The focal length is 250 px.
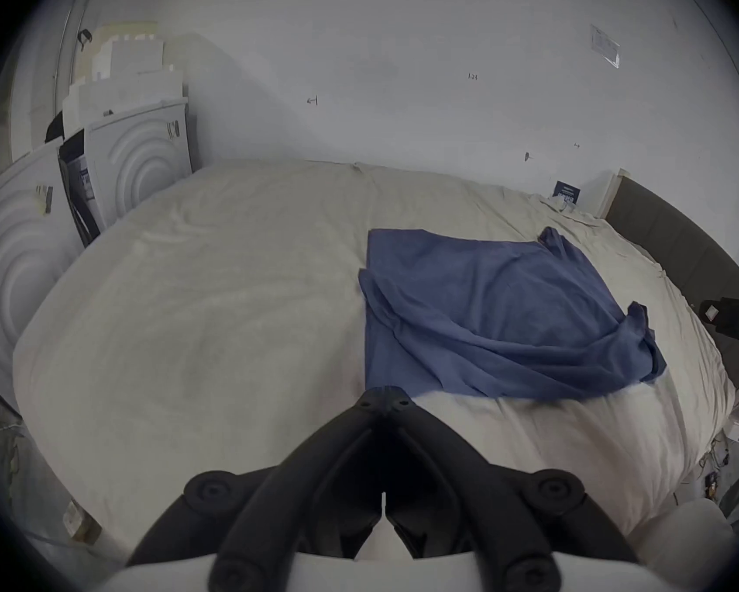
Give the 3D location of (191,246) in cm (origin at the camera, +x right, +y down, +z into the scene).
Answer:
(-33.8, -9.0, 38.7)

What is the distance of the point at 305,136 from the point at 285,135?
0.098m

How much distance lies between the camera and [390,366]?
0.256m

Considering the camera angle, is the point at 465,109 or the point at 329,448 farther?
the point at 465,109

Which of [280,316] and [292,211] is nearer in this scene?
[280,316]

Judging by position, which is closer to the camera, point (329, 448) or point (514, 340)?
point (329, 448)

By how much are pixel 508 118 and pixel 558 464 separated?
1.185 metres

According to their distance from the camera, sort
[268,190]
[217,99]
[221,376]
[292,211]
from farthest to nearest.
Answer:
[217,99], [268,190], [292,211], [221,376]

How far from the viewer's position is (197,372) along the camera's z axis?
8.86 inches

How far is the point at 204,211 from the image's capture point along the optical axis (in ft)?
1.612

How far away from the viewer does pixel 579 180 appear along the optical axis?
0.879 metres

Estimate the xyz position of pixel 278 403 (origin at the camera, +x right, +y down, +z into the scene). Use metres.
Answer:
(-0.088, 0.104, 0.217)

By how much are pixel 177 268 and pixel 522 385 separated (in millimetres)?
531

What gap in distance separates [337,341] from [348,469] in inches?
8.31

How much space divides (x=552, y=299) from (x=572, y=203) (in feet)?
3.367

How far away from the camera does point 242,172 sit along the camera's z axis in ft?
2.406

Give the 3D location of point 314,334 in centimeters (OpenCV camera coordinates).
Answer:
(-6.4, 4.5, 28.0)

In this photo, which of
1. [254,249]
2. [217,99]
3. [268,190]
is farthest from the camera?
[217,99]

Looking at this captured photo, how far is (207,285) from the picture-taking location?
31.9 centimetres

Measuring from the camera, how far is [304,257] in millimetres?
381

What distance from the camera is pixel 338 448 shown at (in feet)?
0.224

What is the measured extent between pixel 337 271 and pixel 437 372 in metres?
0.200

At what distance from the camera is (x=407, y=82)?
0.735 metres
